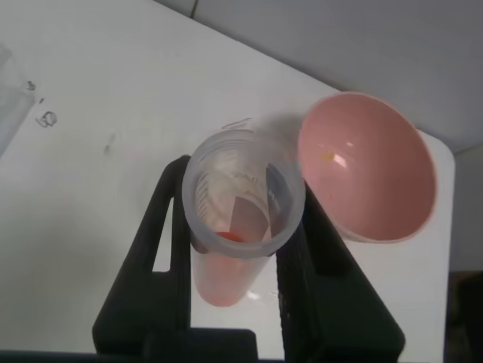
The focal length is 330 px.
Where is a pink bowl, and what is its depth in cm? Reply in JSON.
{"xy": [367, 164], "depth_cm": 35.8}
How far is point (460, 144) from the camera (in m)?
0.425
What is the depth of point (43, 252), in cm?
28.1
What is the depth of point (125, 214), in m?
0.306
